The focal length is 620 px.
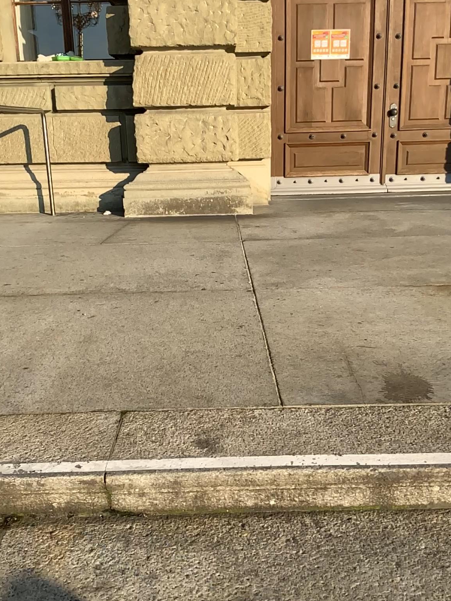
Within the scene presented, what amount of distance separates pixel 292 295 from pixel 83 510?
1670 millimetres

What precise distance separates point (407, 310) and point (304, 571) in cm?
160

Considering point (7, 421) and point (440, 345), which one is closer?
point (7, 421)

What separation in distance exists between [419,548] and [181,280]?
2.12m

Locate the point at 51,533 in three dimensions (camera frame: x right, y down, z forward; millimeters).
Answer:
(-419, 561, 1515)

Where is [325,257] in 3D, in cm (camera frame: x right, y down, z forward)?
(61, -27, 381)

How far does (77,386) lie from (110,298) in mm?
1053

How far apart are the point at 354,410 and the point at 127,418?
2.15ft

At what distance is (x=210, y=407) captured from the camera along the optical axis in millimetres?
1868

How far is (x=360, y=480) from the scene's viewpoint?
1.58 meters

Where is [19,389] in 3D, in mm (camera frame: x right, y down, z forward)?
(-661, 285, 2004)

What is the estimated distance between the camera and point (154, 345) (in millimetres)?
2386

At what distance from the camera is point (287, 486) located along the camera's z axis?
5.20 ft

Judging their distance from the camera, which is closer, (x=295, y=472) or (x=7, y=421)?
(x=295, y=472)

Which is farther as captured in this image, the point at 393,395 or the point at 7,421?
the point at 393,395

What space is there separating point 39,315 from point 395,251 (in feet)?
7.28

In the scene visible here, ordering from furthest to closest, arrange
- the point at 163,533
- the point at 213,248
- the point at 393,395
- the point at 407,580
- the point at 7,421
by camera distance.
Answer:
the point at 213,248
the point at 393,395
the point at 7,421
the point at 163,533
the point at 407,580

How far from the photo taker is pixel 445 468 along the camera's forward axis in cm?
158

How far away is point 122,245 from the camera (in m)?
4.32

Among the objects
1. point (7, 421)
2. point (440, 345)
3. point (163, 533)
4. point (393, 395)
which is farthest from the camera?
point (440, 345)

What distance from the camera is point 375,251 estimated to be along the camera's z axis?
3904 millimetres

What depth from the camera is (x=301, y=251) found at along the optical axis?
13.1 feet

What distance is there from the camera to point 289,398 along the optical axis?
1.91 meters
